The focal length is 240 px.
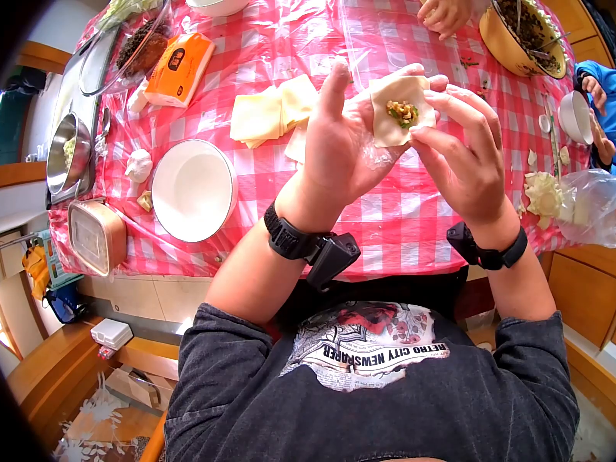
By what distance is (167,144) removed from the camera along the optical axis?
317 mm

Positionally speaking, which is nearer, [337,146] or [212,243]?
[337,146]

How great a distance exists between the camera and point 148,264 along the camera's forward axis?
36.2 centimetres

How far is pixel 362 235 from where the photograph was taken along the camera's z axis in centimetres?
33.4

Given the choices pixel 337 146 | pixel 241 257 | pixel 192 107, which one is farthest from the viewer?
pixel 192 107

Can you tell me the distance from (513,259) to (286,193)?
0.28m

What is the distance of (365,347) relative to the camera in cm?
27.5

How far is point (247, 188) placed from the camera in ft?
1.07

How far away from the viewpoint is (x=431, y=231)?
32.6 centimetres

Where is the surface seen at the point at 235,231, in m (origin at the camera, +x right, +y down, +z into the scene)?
(-0.110, 0.001, 0.344)

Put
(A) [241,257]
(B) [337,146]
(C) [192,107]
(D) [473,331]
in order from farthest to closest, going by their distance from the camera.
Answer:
(D) [473,331], (C) [192,107], (A) [241,257], (B) [337,146]

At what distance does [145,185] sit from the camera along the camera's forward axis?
1.082ft

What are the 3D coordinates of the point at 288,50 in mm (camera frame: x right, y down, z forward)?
(-37, -268, 276)

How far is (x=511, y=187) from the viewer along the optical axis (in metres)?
0.30

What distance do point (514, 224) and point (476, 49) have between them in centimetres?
33.8

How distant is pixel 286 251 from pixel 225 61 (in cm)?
31.0

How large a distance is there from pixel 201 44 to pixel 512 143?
0.55 metres

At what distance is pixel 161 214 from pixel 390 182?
1.042 feet

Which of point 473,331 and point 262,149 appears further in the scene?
point 473,331

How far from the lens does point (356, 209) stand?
1.070 ft

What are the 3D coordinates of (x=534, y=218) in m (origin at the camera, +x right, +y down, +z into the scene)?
(0.449, -0.024, 0.309)

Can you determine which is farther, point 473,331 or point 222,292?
point 473,331

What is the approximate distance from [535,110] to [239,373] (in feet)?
2.23
